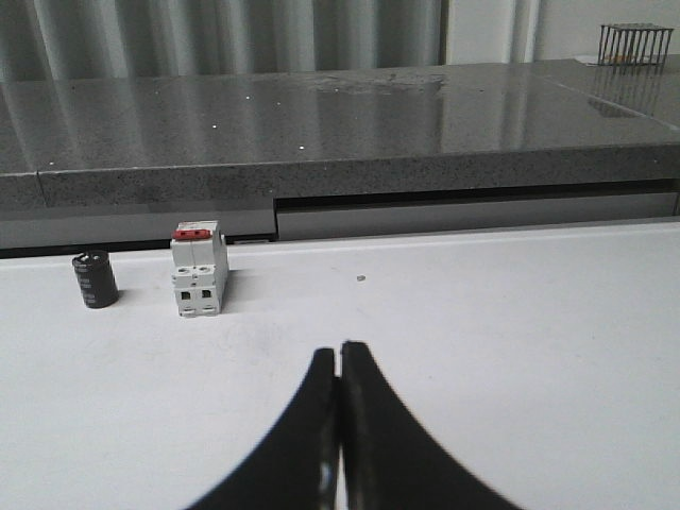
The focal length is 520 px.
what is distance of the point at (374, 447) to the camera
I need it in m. 0.07 m
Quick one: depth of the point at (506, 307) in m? 0.46 m
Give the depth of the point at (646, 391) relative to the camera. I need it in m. 0.37 m
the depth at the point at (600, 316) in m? 0.45 m
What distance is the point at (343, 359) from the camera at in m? 0.11 m
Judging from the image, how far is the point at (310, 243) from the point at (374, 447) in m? 0.51 m
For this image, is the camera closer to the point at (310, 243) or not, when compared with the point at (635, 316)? no
